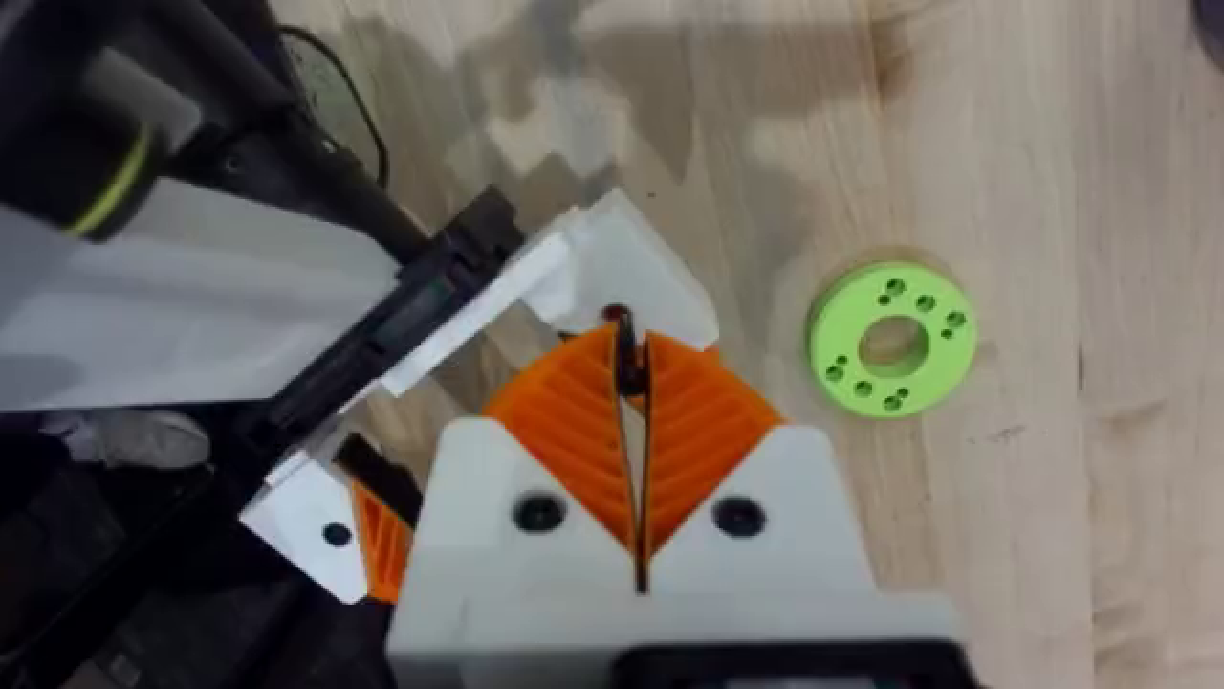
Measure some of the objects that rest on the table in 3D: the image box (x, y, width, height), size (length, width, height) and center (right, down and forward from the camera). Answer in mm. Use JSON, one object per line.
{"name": "green plastic ring", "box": [807, 262, 170, 155], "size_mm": [91, 85, 21], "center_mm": [154, -5, 392]}

